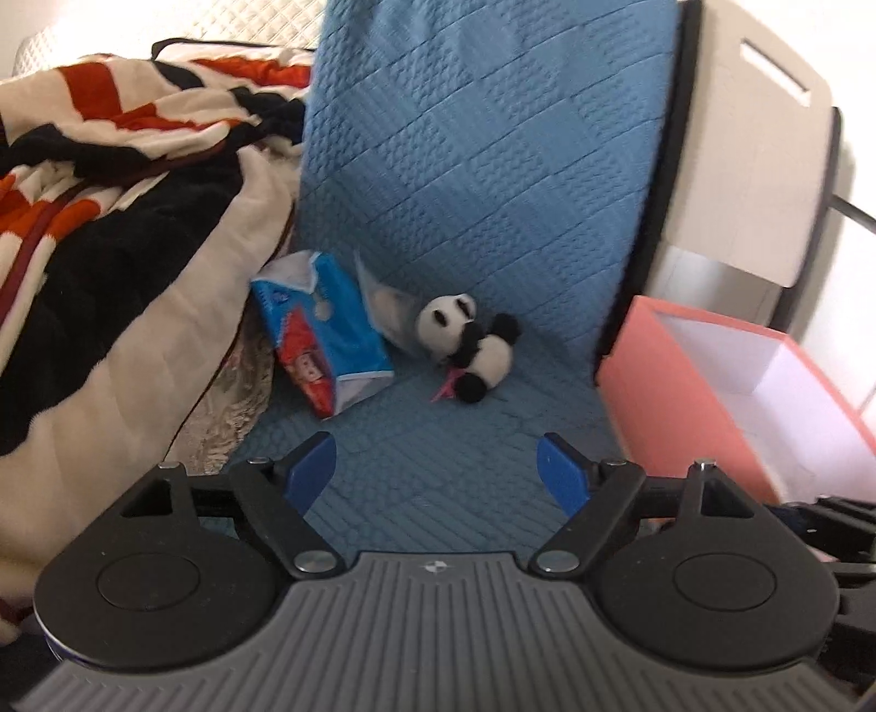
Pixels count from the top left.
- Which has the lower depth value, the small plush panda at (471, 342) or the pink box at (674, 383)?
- The pink box.
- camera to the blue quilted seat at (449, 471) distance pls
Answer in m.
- 0.325 metres.
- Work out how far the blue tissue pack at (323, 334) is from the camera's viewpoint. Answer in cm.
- 36.4 centimetres.
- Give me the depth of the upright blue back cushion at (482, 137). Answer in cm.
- 35.3 centimetres.
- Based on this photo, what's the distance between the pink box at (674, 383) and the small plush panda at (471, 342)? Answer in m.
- 0.196 metres.
